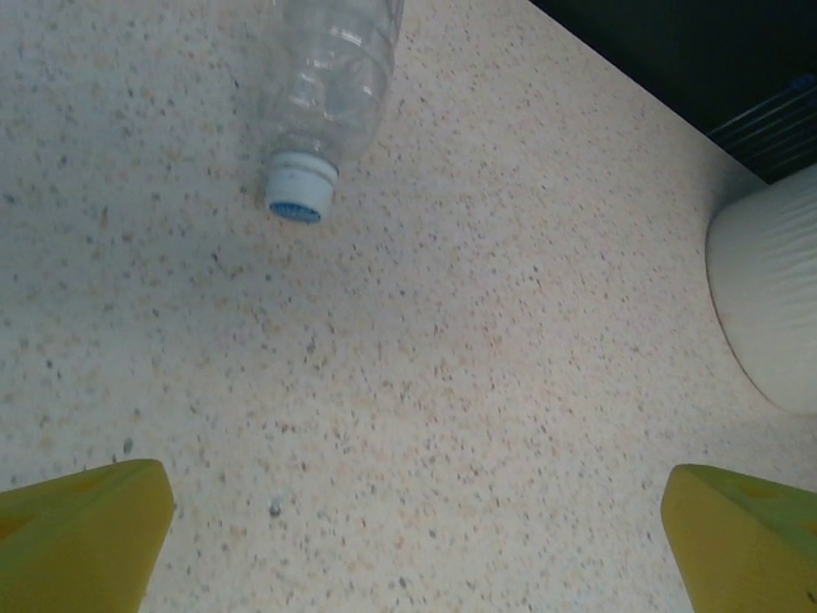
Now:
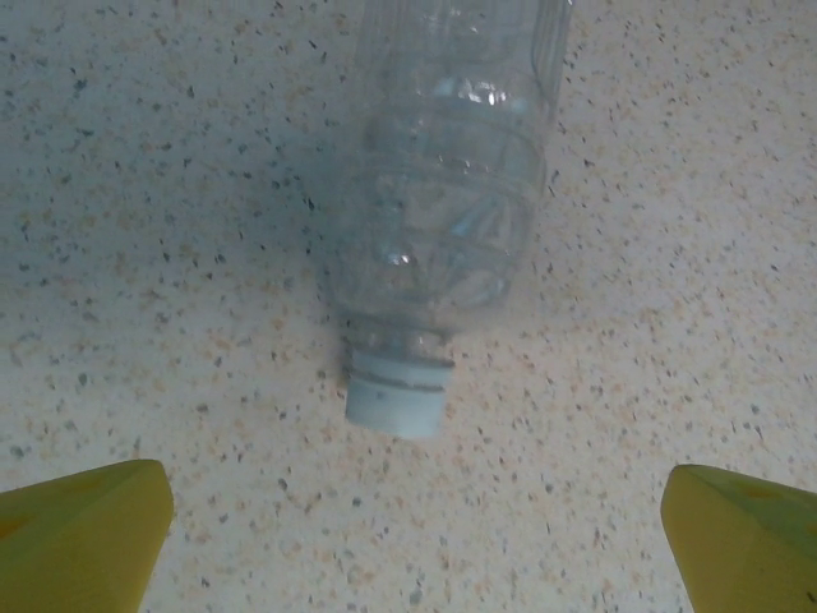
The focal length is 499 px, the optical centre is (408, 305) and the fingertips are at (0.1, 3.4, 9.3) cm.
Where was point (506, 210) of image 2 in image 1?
[372, 69]
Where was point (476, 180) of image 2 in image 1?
[354, 46]
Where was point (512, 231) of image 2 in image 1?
[375, 83]
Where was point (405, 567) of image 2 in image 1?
[303, 326]
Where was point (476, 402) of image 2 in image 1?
[352, 229]
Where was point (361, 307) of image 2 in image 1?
[275, 127]
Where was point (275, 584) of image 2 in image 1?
[208, 322]
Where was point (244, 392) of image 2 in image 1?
[187, 191]
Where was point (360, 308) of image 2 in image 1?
[274, 129]
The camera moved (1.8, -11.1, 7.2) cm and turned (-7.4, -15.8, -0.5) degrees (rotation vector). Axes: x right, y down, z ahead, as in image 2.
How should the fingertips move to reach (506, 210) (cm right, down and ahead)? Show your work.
In image 1: (372, 69)
Lens distortion: small
With the camera's turn undone = (372, 69) rotated by (7.4, 15.8, 0.5) degrees = (516, -21)
Parallax in y = -21 - 210 = -231 px
Pixels from centre = -21 - 305 = -326 px
Depth = (focal length * move down - pixels from centre * move ahead) / parallax = (499 * (-11.1) - (-326) * 7.2) / (-231) = (-5538.9 - (-2347.2)) / (-231) = -3191.7 / (-231) = 13.8 cm
Right of the camera = (x - centre x) * depth / focal length = (506 - 408) * 13.8 / 499 = 2.7 cm
Down from the camera = (y - centre y) * depth / focal length = (210 - 305) * 13.8 / 499 = -2.6 cm
Offset = (right, down, depth) - fingertips = (2.7, -2.6, 13.8) - (0.1, 3.4, 9.3) = (2.6, -6.0, 4.5) cm
Between the fingers? no
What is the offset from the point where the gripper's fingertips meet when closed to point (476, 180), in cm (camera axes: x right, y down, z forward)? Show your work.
In image 1: (354, 46)
Lens distortion: small
With the camera's turn undone = (354, 46) rotated by (7.4, 15.8, 0.5) degrees = (497, -45)
Parallax in y = -45 - 180 = -225 px
Pixels from centre = -45 - 305 = -350 px
Depth = (focal length * move down - pixels from centre * move ahead) / parallax = (499 * (-11.1) - (-350) * 7.2) / (-225) = (-5538.9 - (-2520)) / (-225) = -3018.9 / (-225) = 13.4 cm
Right of the camera = (x - centre x) * depth / focal length = (476 - 408) * 13.4 / 499 = 1.8 cm
Down from the camera = (y - centre y) * depth / focal length = (180 - 305) * 13.4 / 499 = -3.4 cm
Offset = (right, down, depth) - fingertips = (1.8, -3.4, 13.4) - (0.1, 3.4, 9.3) = (1.7, -6.8, 4.1) cm
Between the fingers? no
